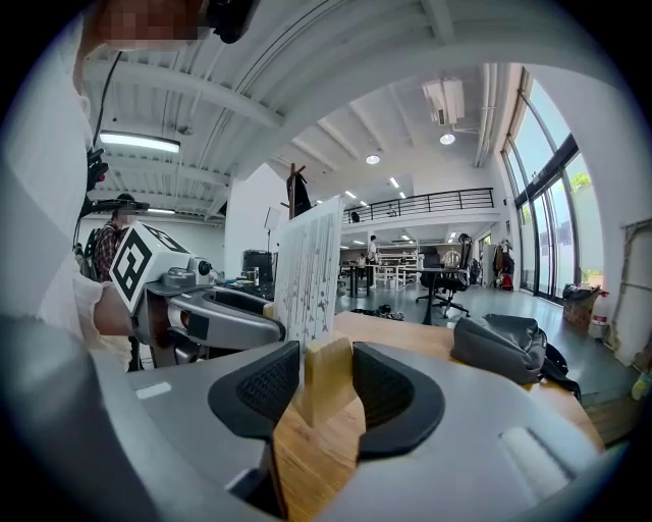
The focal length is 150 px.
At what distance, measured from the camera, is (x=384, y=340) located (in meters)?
0.58

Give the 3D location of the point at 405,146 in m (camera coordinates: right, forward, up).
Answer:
(3.017, 4.582, 4.455)

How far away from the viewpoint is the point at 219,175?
2487mm

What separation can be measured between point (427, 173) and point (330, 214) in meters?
7.09

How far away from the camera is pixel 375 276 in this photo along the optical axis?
444.4cm

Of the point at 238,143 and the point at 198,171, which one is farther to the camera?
the point at 198,171

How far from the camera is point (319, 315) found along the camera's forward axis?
0.318 ft

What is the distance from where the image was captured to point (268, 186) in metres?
3.12

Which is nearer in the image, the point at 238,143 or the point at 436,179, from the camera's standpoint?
the point at 238,143

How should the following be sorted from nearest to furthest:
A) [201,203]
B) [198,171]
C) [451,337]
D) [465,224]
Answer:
1. [451,337]
2. [198,171]
3. [201,203]
4. [465,224]

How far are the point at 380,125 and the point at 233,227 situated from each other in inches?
208.30

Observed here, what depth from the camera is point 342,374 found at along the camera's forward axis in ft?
0.29

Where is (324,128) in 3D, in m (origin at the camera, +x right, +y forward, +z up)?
(-0.046, 4.015, 4.357)

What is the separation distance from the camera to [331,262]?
3.76 inches

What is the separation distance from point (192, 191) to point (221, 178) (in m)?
1.31

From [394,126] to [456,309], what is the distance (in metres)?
5.48

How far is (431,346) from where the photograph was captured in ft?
1.59
